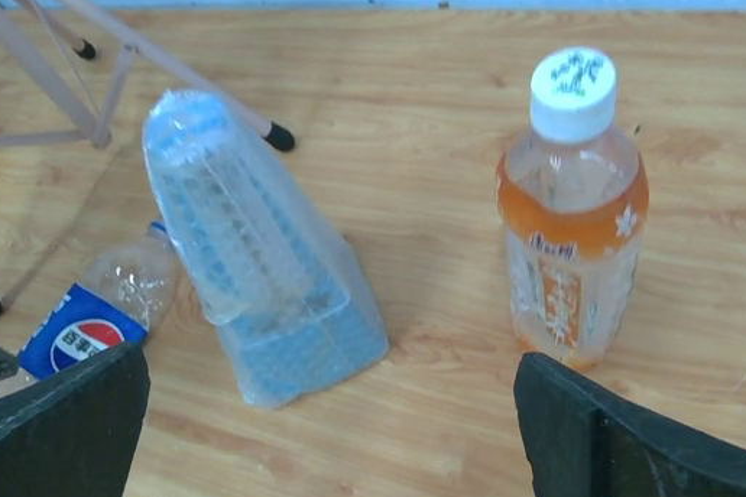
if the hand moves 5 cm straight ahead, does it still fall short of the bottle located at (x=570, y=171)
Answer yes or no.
yes
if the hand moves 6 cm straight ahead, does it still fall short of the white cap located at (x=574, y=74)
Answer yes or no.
yes
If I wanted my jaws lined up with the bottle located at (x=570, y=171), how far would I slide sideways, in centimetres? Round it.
About 9 cm to the right.
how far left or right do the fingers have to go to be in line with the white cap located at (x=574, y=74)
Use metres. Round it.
Around 0.08 m to the right.
